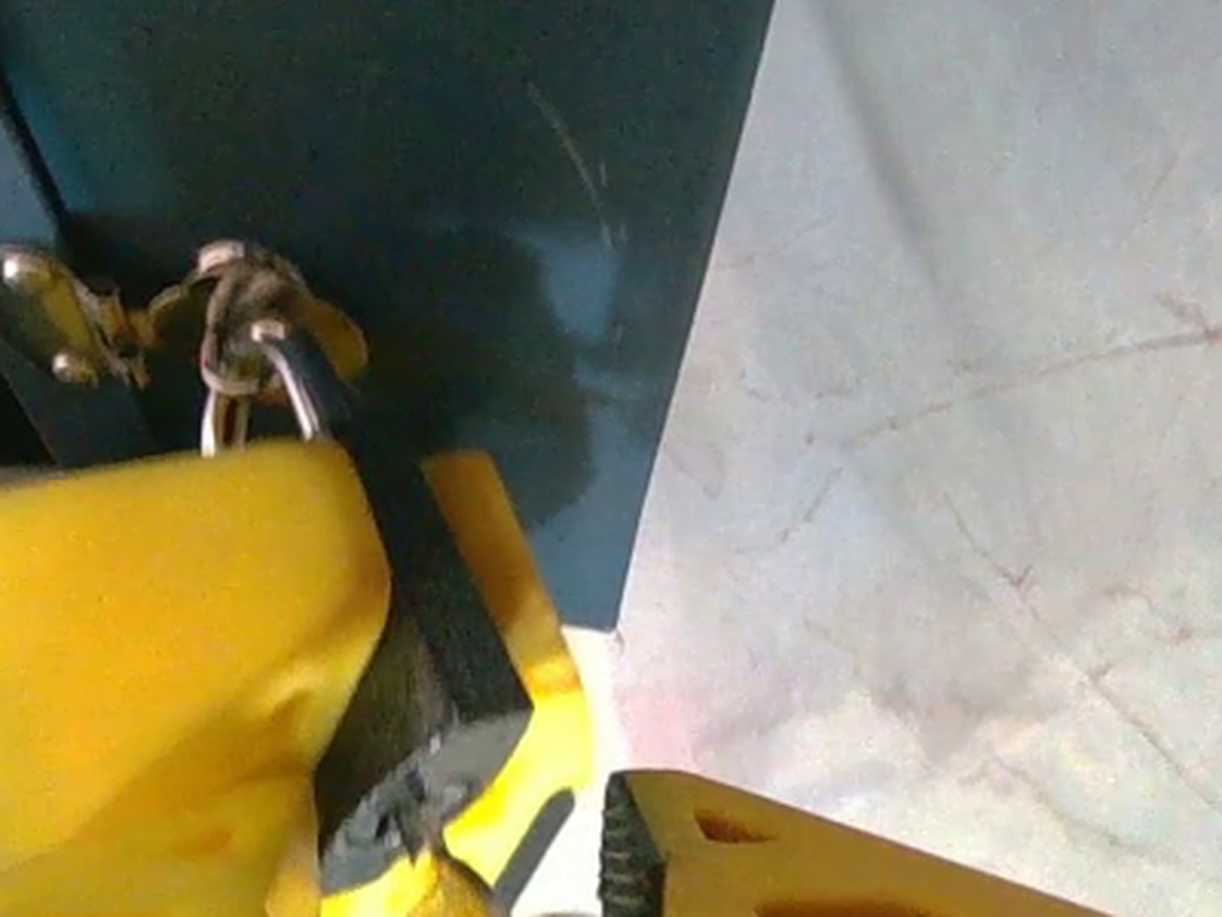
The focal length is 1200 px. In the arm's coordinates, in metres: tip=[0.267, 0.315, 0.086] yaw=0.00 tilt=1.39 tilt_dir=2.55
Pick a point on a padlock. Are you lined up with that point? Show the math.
Padlock: pixel (423, 643)
Spot straight below the gripper: (463, 839)
Gap right in the image: about 0.006 m (measured parallel to the ground, though from here the point appears left of the landing spot)
Gap up in the image: about 0.015 m
Image right, in the arm's axes = (cos(yaw), sin(yaw)) = (cos(0.00), sin(0.00)) = (1.000, 0.000)
Image up, in the arm's axes = (-sin(yaw), cos(yaw)) = (0.000, 1.000)
Move = gap right * image right + gap up * image up = 0.006 * (1.000, 0.000) + 0.015 * (0.000, 1.000) = (0.006, 0.015) m
New position = tip + move = (0.267, 0.315) + (0.006, 0.015) = (0.273, 0.330) m
Length of the move = sqrt(0.006^2 + 0.015^2) = 0.016 m
Lined up (within 0.02 m)? 0.016 < 0.02, so yes
